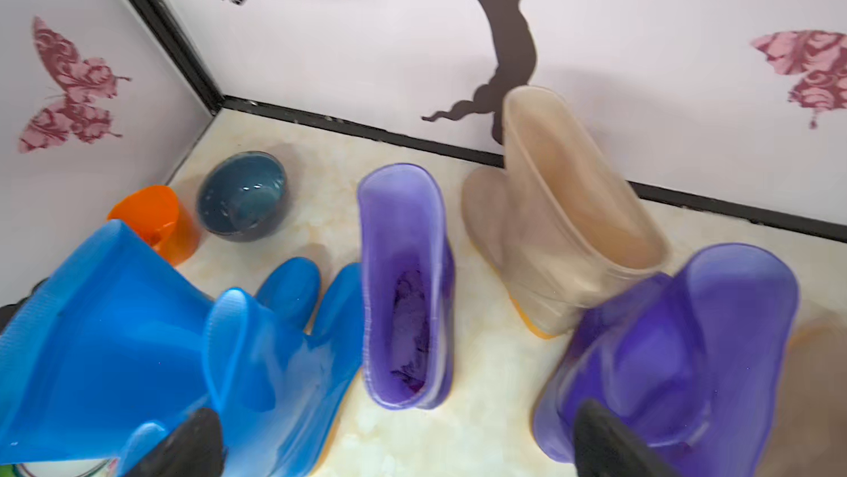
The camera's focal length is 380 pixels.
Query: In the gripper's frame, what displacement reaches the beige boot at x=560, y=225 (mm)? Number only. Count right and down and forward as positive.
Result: [+115, +43, +177]
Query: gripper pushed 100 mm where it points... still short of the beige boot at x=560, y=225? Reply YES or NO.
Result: YES
